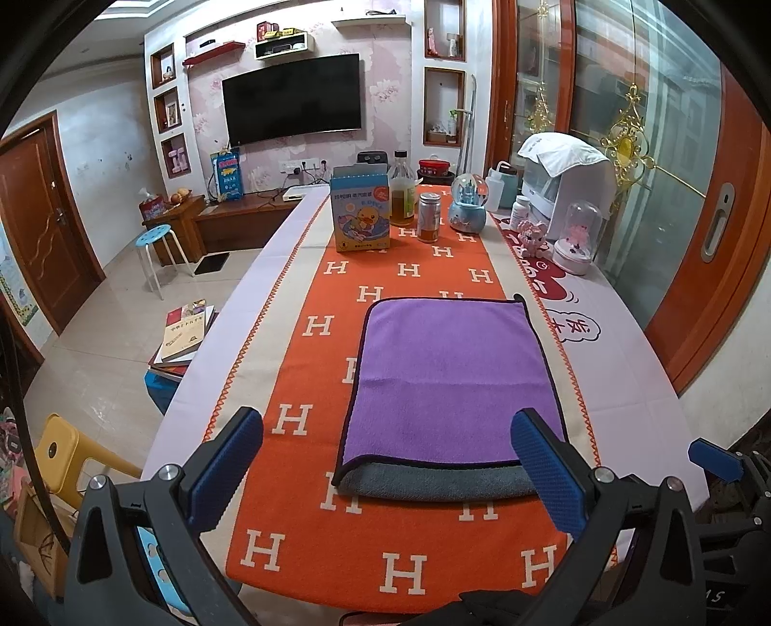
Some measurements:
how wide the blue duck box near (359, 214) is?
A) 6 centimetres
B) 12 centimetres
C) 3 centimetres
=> B
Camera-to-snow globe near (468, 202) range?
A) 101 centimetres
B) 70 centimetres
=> B
